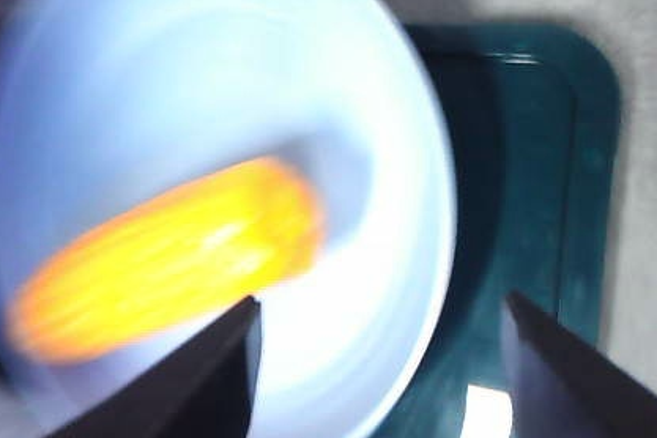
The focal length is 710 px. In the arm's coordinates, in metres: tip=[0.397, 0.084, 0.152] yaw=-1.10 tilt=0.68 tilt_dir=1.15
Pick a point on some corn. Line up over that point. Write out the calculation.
Corn: pixel (172, 256)
Going straight down, the gripper lands at: (545, 286)
Gap right in the picture ≈ -0.108 m
Gap up in the picture ≈ 0.009 m
Picture right, in the arm's axes = (cos(yaw), sin(yaw)) = (cos(-1.10), sin(-1.10)) = (0.454, -0.891)
Picture up, in the arm's axes = (-sin(yaw), cos(yaw)) = (0.891, 0.454)
Move = gap right × picture right + gap up × picture up = -0.108 × (0.454, -0.891) + 0.009 × (0.891, 0.454) = (-0.041, 0.100) m
New position = tip + move = (0.397, 0.084) + (-0.041, 0.100) = (0.356, 0.184) m
Length of the move = √((-0.041)² + 0.100²) = 0.108 m
Lined up already (within 0.02 m)? 0.108 ≥ 0.02, so no
